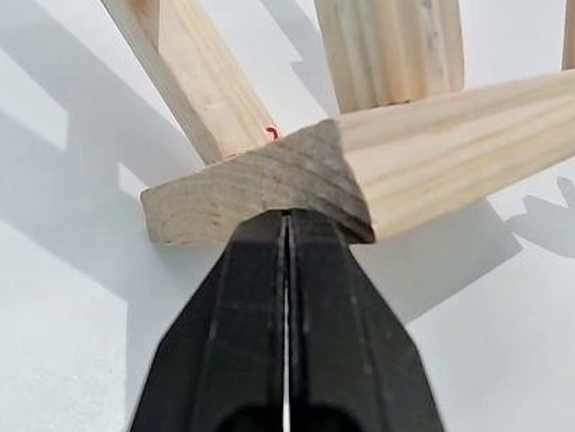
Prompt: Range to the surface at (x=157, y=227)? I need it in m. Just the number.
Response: 0.187

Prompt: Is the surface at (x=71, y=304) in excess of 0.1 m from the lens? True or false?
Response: True

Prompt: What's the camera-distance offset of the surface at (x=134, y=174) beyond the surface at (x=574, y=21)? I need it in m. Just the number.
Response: 0.043

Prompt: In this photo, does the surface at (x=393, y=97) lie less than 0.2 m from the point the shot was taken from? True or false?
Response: True

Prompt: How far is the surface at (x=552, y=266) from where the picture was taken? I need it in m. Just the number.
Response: 0.278

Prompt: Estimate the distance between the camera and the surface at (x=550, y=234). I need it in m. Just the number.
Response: 0.301

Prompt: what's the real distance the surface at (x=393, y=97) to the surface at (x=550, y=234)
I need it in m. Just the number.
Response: 0.260

